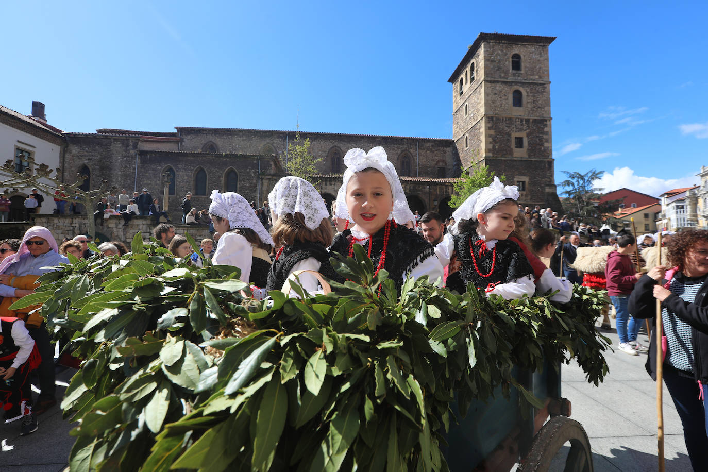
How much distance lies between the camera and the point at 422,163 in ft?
119

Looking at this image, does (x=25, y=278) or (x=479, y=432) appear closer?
(x=479, y=432)

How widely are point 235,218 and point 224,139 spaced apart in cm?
3320

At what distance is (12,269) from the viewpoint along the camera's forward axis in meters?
4.11

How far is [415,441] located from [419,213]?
3009 cm

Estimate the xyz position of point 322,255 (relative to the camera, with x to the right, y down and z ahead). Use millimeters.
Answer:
(-183, 112, 2035)

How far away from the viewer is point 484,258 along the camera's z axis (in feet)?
8.77

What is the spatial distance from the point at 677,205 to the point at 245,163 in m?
69.6

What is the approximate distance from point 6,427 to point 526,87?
122 feet

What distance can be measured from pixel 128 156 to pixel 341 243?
31317mm

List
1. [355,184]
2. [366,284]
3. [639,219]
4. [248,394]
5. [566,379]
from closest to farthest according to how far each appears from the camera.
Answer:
[248,394] < [366,284] < [355,184] < [566,379] < [639,219]

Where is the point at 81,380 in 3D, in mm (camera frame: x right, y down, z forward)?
(-830, 440, 1072)

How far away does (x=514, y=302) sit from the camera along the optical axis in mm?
1772

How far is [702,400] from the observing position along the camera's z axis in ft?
8.16

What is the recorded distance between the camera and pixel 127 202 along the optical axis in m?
19.8

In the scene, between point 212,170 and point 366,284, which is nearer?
point 366,284

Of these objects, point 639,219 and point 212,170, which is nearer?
point 212,170

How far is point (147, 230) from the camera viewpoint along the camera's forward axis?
17156 millimetres

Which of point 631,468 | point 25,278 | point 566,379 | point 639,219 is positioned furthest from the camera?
point 639,219

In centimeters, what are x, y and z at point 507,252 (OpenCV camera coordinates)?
(111, 12, 256)

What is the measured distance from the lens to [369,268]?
3.49 ft

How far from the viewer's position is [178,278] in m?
1.21

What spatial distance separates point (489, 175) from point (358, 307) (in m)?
30.5
